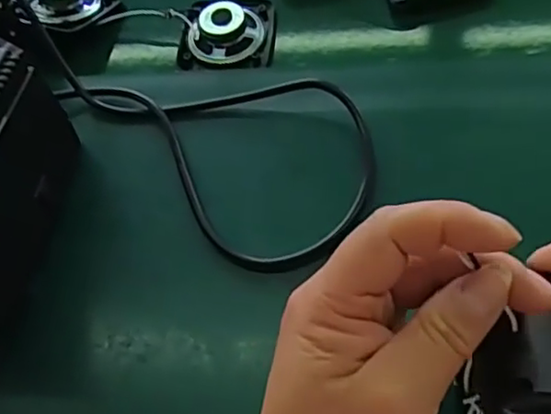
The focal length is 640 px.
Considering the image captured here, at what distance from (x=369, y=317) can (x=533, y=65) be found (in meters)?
0.27

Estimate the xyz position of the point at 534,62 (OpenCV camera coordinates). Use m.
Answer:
(0.164, -0.092, 0.403)

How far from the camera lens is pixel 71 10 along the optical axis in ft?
1.60

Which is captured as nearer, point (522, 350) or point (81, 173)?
point (522, 350)

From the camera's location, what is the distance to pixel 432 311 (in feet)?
0.68

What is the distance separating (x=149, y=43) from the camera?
19.07 inches

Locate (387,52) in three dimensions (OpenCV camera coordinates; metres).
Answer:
(0.075, -0.103, 0.428)

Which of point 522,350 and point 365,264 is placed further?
point 522,350

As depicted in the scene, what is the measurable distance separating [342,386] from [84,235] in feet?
0.93

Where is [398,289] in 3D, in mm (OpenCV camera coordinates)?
(42, 28, 217)

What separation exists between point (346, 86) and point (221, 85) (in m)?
0.09

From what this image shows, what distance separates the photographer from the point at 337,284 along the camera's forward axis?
8.10 inches

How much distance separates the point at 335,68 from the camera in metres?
0.42

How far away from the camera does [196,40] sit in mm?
456

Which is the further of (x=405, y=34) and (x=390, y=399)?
(x=405, y=34)

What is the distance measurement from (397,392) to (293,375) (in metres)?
0.03

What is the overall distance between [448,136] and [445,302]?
0.644 feet

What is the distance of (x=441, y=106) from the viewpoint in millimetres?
395

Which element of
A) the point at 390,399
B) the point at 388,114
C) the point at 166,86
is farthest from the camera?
the point at 166,86

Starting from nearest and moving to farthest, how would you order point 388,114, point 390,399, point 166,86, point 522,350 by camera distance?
1. point 390,399
2. point 522,350
3. point 388,114
4. point 166,86

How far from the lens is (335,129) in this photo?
1.296 feet

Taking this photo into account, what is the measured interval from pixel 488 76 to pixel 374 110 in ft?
0.25

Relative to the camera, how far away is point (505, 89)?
1.299 feet
